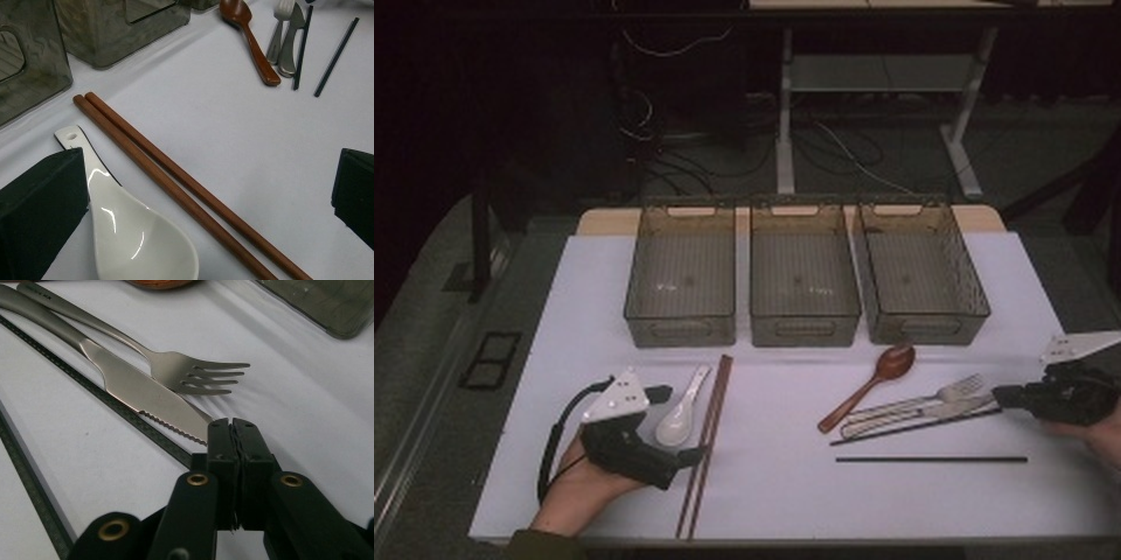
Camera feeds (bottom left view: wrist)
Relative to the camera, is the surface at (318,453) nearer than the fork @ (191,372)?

yep

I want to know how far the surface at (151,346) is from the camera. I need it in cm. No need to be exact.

The z-distance from the camera to the surface at (151,346) is 15 centimetres.

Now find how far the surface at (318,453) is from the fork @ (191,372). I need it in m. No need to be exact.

The direct distance between the fork @ (191,372) and the surface at (318,453) works out to 0.08 metres.

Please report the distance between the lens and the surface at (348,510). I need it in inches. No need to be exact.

Measured from the camera, the surface at (348,510) is 4 inches away.

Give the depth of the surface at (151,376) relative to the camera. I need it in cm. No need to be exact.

The range from the camera to the surface at (151,376) is 14 centimetres.

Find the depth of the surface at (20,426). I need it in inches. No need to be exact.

The z-distance from the camera to the surface at (20,426) is 6 inches.

